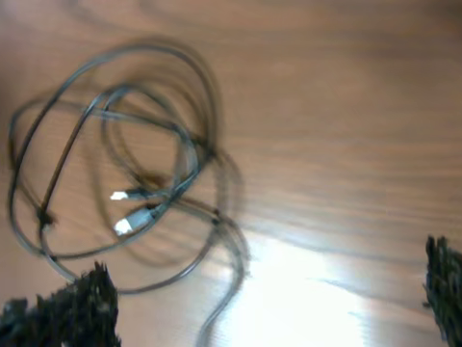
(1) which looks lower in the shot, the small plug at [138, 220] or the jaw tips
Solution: The jaw tips.
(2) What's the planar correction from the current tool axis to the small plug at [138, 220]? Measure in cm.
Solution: Left by 11.9 centimetres, down by 9.6 centimetres.
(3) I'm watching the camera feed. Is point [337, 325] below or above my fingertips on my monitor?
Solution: Below.
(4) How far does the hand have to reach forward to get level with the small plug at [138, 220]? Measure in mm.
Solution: 181 millimetres.
